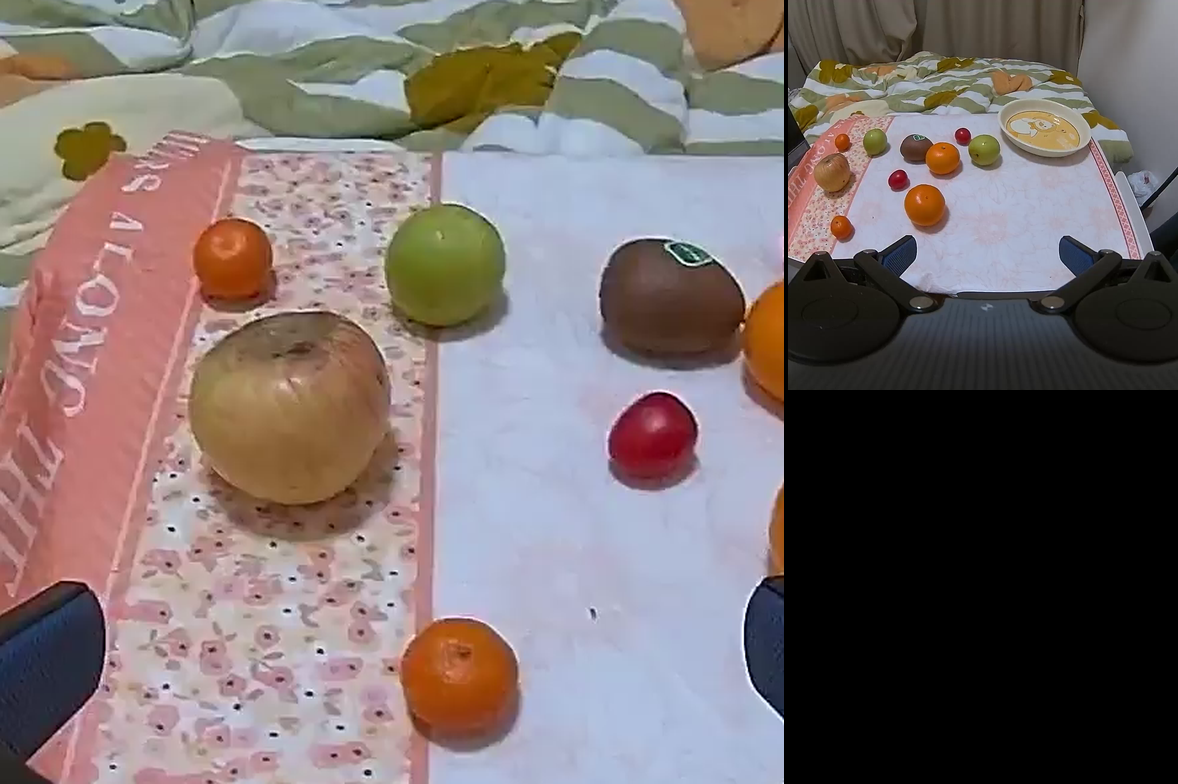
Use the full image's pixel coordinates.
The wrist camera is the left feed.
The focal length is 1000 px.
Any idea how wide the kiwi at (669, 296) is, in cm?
6.2 cm
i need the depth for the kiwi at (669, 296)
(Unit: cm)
40.0 cm
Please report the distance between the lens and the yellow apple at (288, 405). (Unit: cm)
32.7 cm
